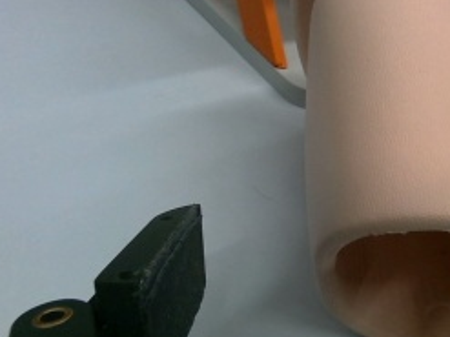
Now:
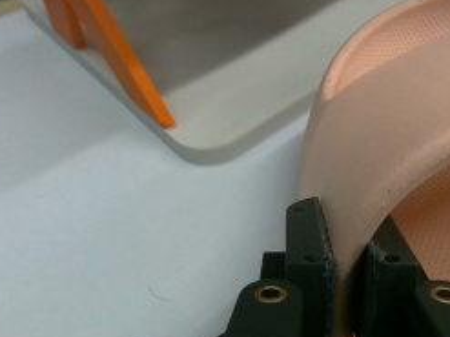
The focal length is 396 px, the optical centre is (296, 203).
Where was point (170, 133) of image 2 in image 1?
[281, 73]
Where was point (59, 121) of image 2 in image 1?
[172, 44]
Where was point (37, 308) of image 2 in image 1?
[152, 179]
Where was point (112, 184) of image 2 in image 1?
[220, 103]
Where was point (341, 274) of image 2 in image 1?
moved
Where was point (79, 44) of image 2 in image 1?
out of view
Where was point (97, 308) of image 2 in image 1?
[206, 191]
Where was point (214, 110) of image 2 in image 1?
hidden
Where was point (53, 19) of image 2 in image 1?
out of view
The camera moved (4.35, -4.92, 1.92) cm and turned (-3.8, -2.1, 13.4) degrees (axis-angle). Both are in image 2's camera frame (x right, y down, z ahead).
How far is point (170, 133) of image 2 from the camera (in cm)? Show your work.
Same point in image 1: (281, 73)
Lens distortion: small
Corrected for the turn = (281, 73) rotated by (3.8, 2.1, -13.4) degrees = (262, 49)
Parallax in x = 262 − 170 = 92 px
Pixels from centre = 262 − 296 = -34 px
Depth = (focal length × move right − pixels from centre × move ahead) ÷ parallax = (396 × 4.35 − (-34) × 1.92) ÷ 92 = (1722.6 − (-65.28)) ÷ 92 = 1787.88 ÷ 92 = 19.4 cm
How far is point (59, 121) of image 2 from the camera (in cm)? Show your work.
Same point in image 1: (172, 44)
Lens distortion: small
Corrected for the turn = (172, 44) rotated by (3.8, 2.1, -13.4) degrees = (148, 47)
Parallax in x = 148 − 59 = 89 px
Pixels from centre = 148 − 296 = -148 px
Depth = (focal length × move right − pixels from centre × move ahead) ÷ parallax = (396 × 4.35 − (-148) × 1.92) ÷ 89 = (1722.6 − (-284.16)) ÷ 89 = 2006.76 ÷ 89 = 22.5 cm
